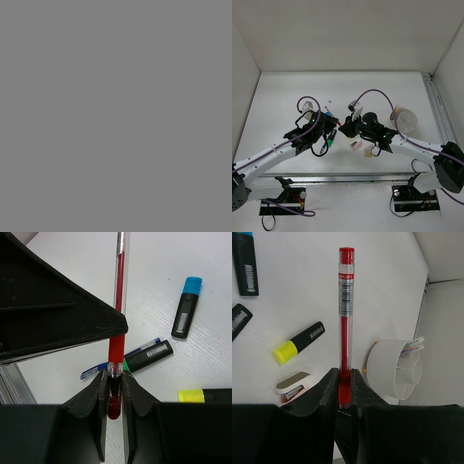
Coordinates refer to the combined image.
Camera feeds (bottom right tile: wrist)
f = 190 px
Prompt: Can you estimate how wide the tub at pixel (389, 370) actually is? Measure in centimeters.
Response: I'd say 14.3cm.

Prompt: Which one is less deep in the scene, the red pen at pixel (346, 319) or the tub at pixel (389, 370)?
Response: Closer: the red pen

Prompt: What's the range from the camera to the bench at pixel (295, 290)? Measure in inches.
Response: Looks like 12.1in.

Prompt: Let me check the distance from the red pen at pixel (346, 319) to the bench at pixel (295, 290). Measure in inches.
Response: 8.7in

